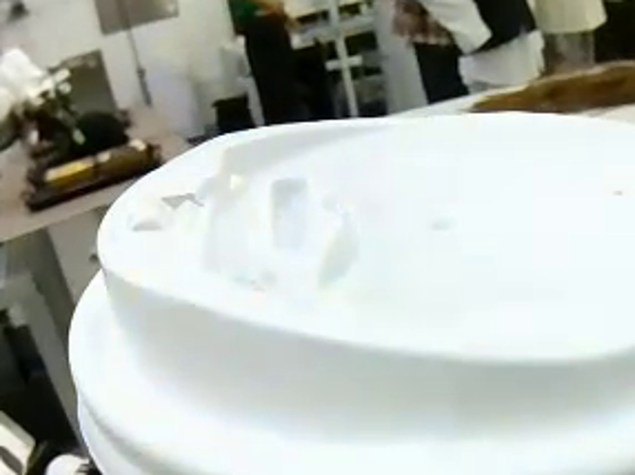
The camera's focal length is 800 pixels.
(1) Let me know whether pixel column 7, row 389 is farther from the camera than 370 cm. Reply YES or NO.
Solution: NO
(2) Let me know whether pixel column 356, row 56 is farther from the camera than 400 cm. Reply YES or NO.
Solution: YES
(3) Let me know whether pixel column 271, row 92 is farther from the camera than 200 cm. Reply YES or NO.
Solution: YES
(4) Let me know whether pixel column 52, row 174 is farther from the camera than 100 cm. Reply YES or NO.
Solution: YES
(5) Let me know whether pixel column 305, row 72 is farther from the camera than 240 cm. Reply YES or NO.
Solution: YES
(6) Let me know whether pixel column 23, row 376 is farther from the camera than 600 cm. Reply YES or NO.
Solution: NO
